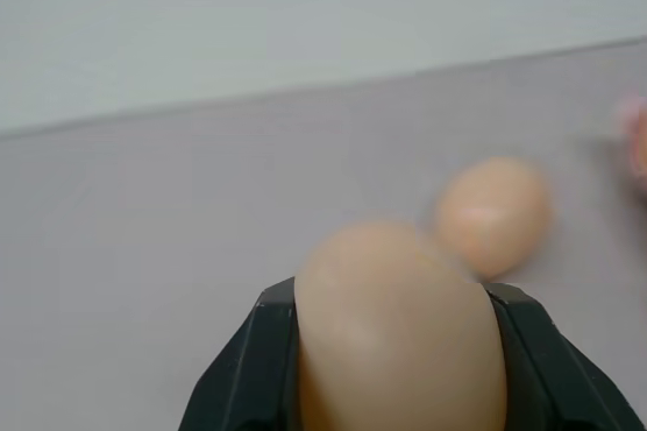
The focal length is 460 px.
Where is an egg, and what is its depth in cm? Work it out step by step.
Pixel: (404, 380)
Edge pixels: (299, 362), (501, 352)
Size in pixels = √((501 - 299)² + (362 - 352)²) = 202 px
Real size ≈ 3.2 cm
Distance from the camera = focal length · real size / size in pixels = 460 · 3.2 / 202 = 7.3 cm
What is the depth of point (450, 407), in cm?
6.8
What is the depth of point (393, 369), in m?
0.07
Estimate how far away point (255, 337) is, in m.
0.07
